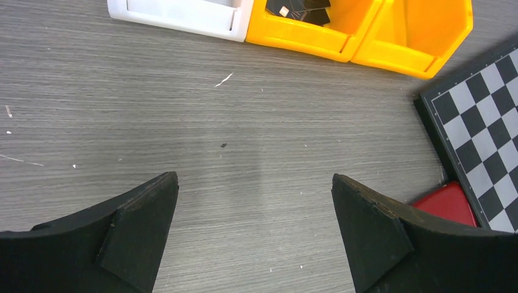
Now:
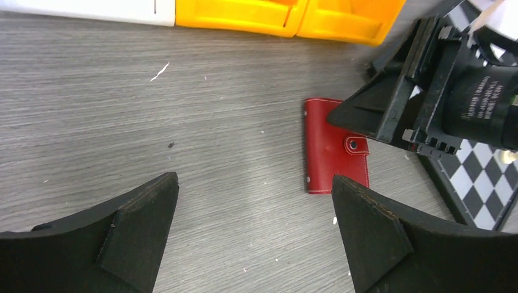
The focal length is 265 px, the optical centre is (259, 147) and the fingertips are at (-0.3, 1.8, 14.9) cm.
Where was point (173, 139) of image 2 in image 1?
[226, 140]
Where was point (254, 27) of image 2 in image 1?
[313, 50]
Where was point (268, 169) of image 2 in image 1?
[306, 181]
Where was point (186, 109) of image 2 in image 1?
[241, 115]
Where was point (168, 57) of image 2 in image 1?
[233, 67]
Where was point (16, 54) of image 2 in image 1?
[115, 53]
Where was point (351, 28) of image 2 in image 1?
[404, 60]
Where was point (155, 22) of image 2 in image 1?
[228, 37]
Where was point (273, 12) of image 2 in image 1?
[333, 39]
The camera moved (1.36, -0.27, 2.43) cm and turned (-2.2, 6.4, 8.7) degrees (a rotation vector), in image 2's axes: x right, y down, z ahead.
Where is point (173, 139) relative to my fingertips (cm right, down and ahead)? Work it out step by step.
In image 1: (226, 140)
Lens distortion: small
Corrected for the turn = (226, 140) rotated by (2.2, -6.4, -8.7) degrees = (194, 137)
Parallax in x = 194 - 173 = 21 px
Pixels from centre = 194 - 259 = -65 px
Depth = (focal length * move right - pixels from centre * move ahead) / parallax = (265 * 1.36 - (-65) * 2.43) / 21 = (360.4 - (-157.95)) / 21 = 518.35 / 21 = 24.7 cm
Right of the camera = (x - centre x) * depth / focal length = (173 - 259) * 24.7 / 265 = -8.0 cm
Down from the camera = (y - centre y) * depth / focal length = (139 - 147) * 24.7 / 265 = -0.7 cm
Offset = (right, down, depth) - fingertips = (-8.0, -0.7, 24.7) - (-0.3, 1.8, 14.9) = (-7.7, -2.5, 9.8) cm
Between the fingers? no
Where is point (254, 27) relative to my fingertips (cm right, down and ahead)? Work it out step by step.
In image 1: (313, 50)
Lens distortion: small
Corrected for the turn = (313, 50) rotated by (2.2, -6.4, -8.7) degrees = (267, 35)
Parallax in x = 267 - 254 = 13 px
Pixels from centre = 267 - 259 = 8 px
Depth = (focal length * move right - pixels from centre * move ahead) / parallax = (265 * 1.36 - 8 * 2.43) / 13 = (360.4 - 19.44) / 13 = 340.96 / 13 = 26.2 cm
Right of the camera = (x - centre x) * depth / focal length = (254 - 259) * 26.2 / 265 = -0.5 cm
Down from the camera = (y - centre y) * depth / focal length = (27 - 147) * 26.2 / 265 = -11.9 cm
Offset = (right, down, depth) - fingertips = (-0.5, -11.9, 26.2) - (-0.3, 1.8, 14.9) = (-0.2, -13.7, 11.3) cm
Between the fingers? no
